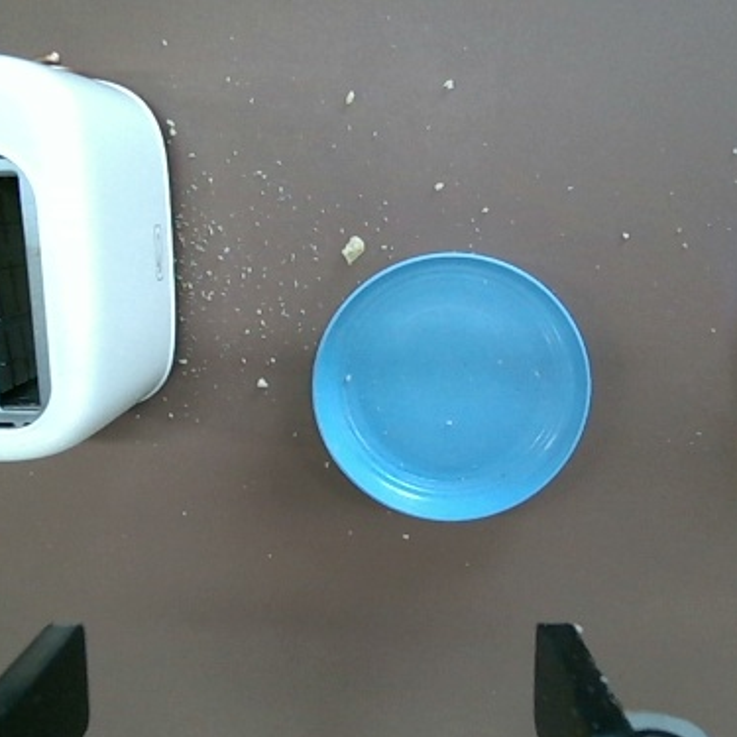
Estimate the blue plate @ column 449, row 374's real width, not how big it looks in the image.
7.8 inches
Q: distance between the blue plate @ column 449, row 374 and the toaster @ column 44, row 158?
12.1 inches
Quick one: depth of the toaster @ column 44, row 158?
15.4 inches
Can you tell how far the blue plate @ column 449, row 374 is from the camera?
22.1 inches
